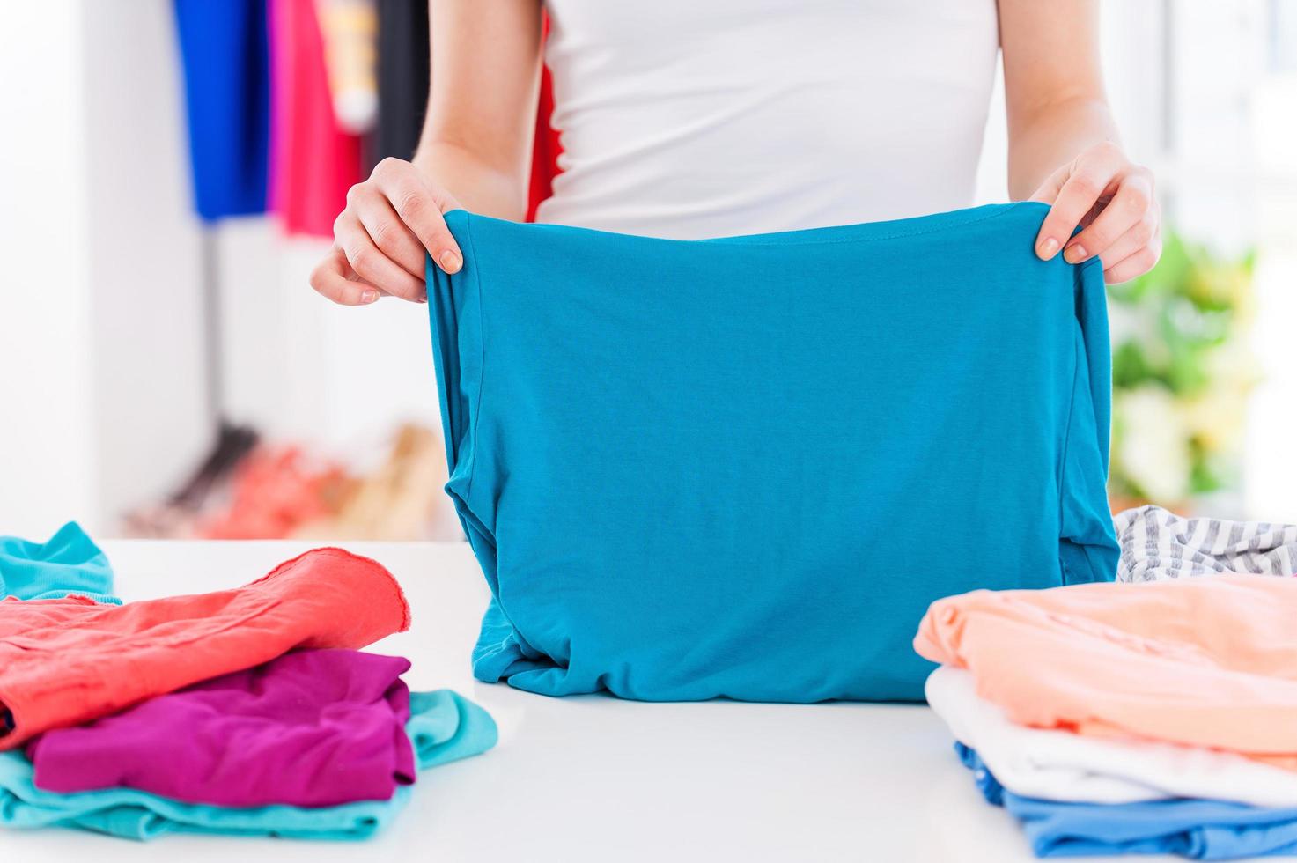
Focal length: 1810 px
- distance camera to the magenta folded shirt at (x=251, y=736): 0.93 metres
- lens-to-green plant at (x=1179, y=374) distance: 2.84 metres
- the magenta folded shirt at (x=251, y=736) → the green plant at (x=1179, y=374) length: 2.19 metres
